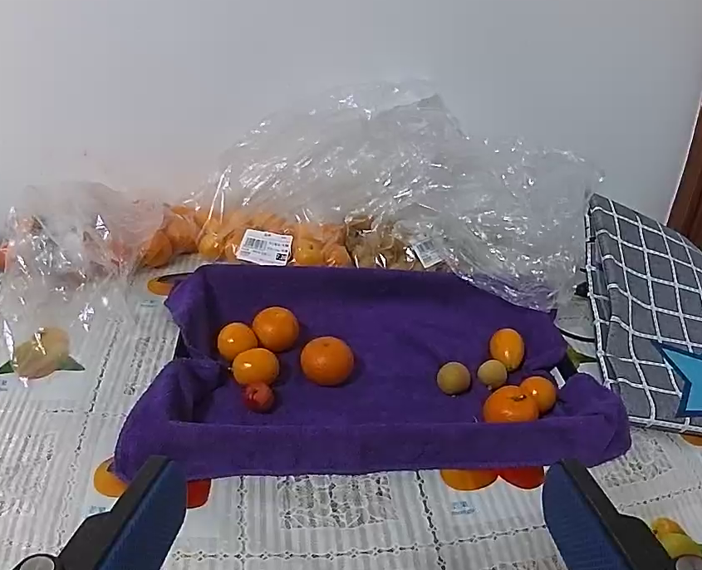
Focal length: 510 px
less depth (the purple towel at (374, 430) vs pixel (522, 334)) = purple towel at (374, 430)
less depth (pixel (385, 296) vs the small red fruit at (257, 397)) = small red fruit at (257, 397)
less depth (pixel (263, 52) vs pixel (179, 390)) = pixel (179, 390)
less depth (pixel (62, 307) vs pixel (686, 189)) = pixel (62, 307)
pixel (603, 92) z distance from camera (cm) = 61.2
